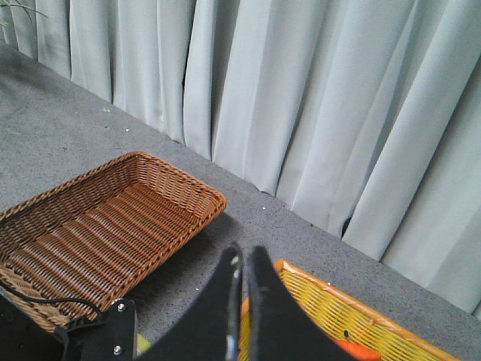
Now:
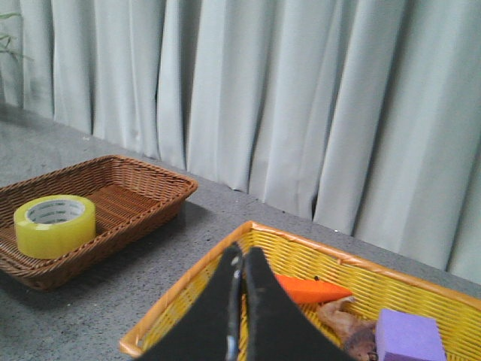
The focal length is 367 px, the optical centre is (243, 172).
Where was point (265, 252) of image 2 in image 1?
[294, 294]
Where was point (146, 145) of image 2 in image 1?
[170, 127]
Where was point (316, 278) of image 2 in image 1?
[345, 333]
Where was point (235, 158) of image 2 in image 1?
[265, 161]
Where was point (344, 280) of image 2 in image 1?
[374, 340]
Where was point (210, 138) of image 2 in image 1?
[239, 138]
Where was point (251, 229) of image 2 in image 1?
[282, 270]
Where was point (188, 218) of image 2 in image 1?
[214, 230]
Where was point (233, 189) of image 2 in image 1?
[260, 190]
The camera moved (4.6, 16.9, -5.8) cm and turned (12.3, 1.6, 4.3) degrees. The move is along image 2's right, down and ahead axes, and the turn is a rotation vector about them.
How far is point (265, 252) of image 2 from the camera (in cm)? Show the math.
Same point in image 1: (294, 294)
Lens distortion: small
Without the rotation = (294, 294) rotated by (-12.3, -1.6, -4.3) degrees = (301, 385)
Shift in y = 385 - 252 = 133 px
Pixels from centre = 385 - 172 = 213 px
Depth = (focal length * move down - pixels from centre * move ahead) / shift = (367 * 16.9 - 213 * (-5.8)) / 133 = (6202.3 - (-1235.4)) / 133 = 7437.7 / 133 = 55.9 cm
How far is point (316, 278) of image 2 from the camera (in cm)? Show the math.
Same point in image 1: (345, 333)
Lens distortion: small
Without the rotation = (345, 333) rotated by (-12.3, -1.6, -4.3) degrees = (363, 427)
Shift in y = 427 - 278 = 149 px
Pixels from centre = 427 - 172 = 255 px
Depth = (focal length * move down - pixels from centre * move ahead) / shift = (367 * 16.9 - 255 * (-5.8)) / 149 = (6202.3 - (-1479)) / 149 = 7681.3 / 149 = 51.6 cm
